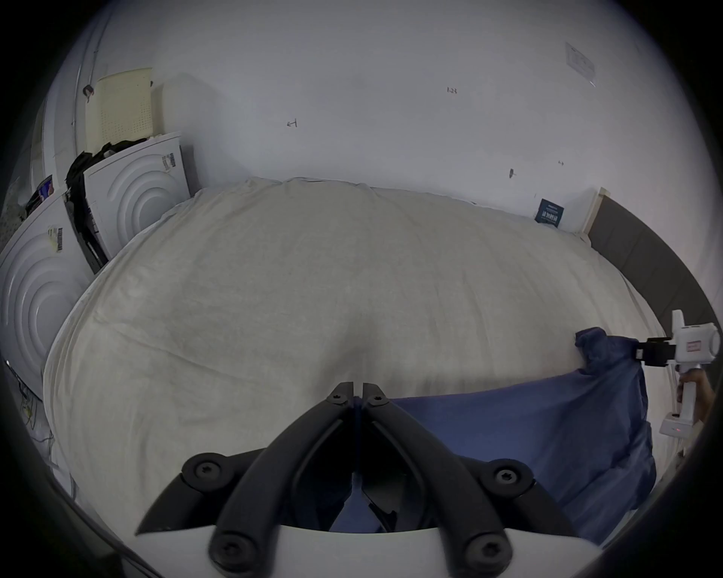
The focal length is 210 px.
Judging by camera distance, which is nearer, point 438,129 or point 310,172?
point 438,129

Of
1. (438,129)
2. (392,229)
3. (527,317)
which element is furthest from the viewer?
(438,129)

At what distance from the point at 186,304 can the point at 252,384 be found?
0.193 metres

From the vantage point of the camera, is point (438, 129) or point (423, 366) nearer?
point (423, 366)

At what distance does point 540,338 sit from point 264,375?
40.9cm

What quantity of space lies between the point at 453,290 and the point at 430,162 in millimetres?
695

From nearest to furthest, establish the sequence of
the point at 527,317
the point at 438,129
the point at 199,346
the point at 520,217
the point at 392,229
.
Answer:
the point at 199,346 < the point at 527,317 < the point at 392,229 < the point at 438,129 < the point at 520,217

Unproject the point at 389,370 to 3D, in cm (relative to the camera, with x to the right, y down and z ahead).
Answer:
(3.2, 9.2, 23.2)

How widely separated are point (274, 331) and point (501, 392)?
0.291 meters

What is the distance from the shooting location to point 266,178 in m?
0.879

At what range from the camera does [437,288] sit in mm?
340

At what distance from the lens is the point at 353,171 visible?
2.733 ft

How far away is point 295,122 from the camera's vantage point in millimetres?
698

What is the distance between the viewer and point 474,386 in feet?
0.711

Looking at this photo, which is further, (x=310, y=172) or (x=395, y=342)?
(x=310, y=172)

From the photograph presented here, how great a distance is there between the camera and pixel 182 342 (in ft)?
0.730

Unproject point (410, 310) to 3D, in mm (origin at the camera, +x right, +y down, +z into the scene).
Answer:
(70, 29, 300)

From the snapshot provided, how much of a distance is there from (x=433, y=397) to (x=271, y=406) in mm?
171

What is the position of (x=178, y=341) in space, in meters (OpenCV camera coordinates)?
(-0.258, 0.072, 0.223)

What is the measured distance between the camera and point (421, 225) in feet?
1.703

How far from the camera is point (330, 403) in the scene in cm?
8.5

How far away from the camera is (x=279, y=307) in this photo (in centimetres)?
28.8

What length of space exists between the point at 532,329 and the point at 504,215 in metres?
0.646
